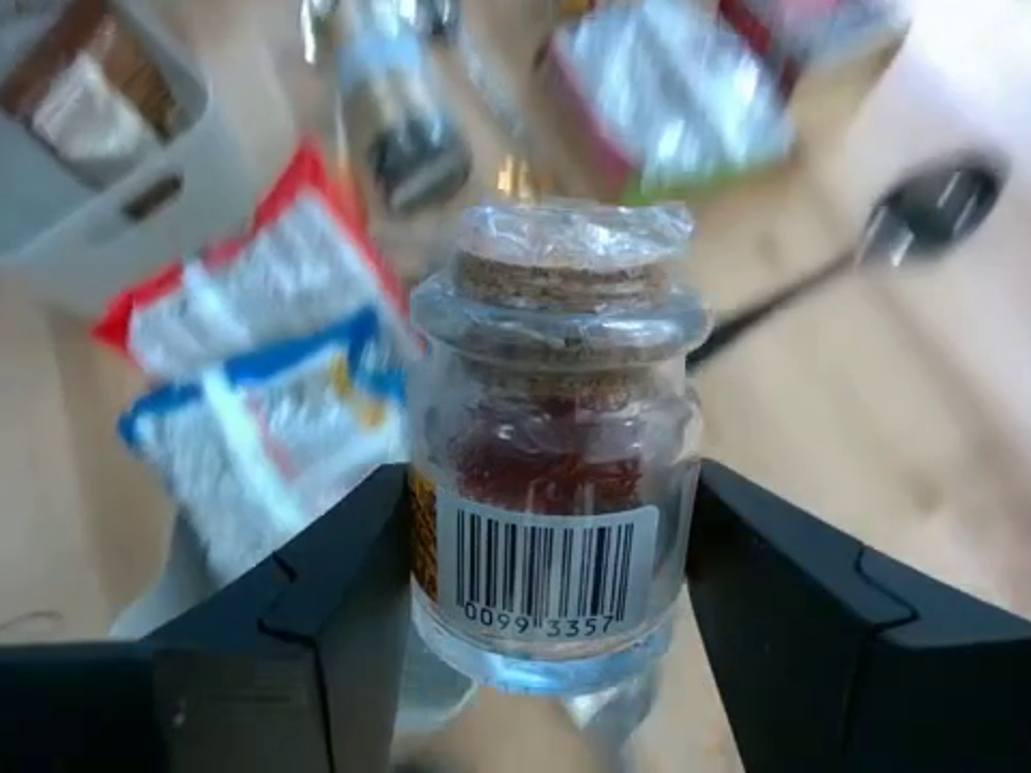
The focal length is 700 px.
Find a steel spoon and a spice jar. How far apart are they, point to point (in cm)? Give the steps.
Steel spoon: pixel (933, 207), depth ≈ 35.4 cm
Spice jar: pixel (561, 321), depth ≈ 7.9 cm
Difference in the image plane ≈ 23.2 cm
Depth difference = 35.4 - 7.9 = 27.5 cm
Distance = √(difference in the image plane² + depth difference²) = √(23.2² + 27.5²) = 36.0 cm
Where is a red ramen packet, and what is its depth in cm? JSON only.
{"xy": [273, 282], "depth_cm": 27.5}
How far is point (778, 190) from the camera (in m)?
0.39
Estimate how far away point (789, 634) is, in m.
0.08
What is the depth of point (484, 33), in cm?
44.4
